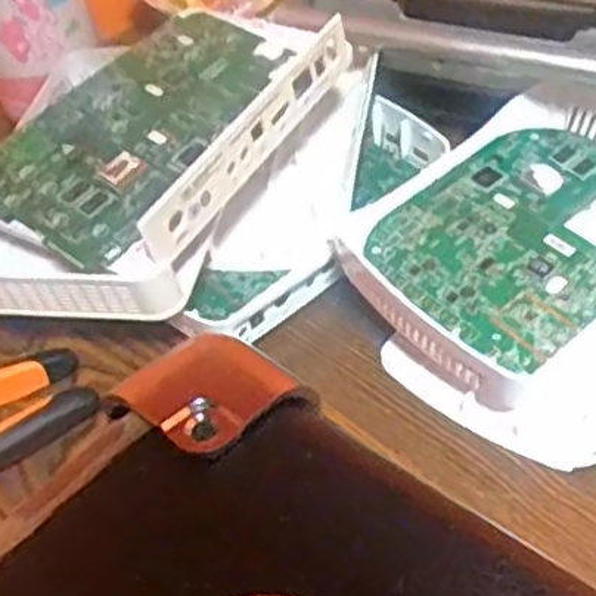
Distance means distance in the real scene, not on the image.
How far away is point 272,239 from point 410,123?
0.11m

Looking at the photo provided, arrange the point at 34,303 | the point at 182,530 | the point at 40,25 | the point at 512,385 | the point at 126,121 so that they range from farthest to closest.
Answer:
the point at 40,25, the point at 126,121, the point at 34,303, the point at 512,385, the point at 182,530

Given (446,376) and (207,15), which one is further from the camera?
(207,15)

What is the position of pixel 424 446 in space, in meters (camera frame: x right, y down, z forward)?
(0.056, 0.066, 0.395)

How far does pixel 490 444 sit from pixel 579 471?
1.59 inches

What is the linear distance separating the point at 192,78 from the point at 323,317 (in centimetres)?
13.6

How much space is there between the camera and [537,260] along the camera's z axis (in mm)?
420

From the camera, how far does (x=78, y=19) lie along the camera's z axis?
54.5 centimetres

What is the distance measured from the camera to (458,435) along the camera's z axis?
0.40m

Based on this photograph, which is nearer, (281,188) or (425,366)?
(425,366)

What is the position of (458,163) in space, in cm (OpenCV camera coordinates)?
(8.2, -6.9, 46.4)

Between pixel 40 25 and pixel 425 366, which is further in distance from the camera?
pixel 40 25

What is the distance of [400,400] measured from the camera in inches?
16.40

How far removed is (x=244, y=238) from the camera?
0.48 meters

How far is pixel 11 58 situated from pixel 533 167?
30.7 cm

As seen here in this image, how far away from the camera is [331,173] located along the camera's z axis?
1.507 feet

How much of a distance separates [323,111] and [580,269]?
0.552 feet

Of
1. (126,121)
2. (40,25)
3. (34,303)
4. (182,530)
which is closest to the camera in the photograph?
(182,530)

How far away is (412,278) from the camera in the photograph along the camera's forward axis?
0.42 metres

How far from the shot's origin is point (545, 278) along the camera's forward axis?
0.41 metres

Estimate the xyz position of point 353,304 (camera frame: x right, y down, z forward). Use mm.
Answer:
(29, 4, 463)

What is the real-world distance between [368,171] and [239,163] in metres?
0.11

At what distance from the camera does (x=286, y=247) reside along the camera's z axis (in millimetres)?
455
